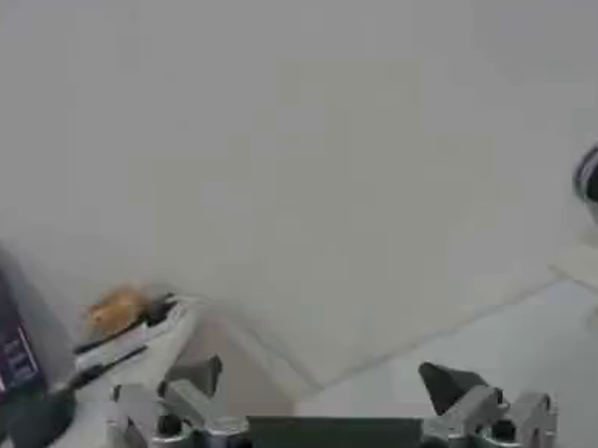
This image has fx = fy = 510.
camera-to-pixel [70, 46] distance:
67.7 cm
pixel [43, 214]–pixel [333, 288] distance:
43.6 cm
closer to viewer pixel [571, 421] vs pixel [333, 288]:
pixel [571, 421]
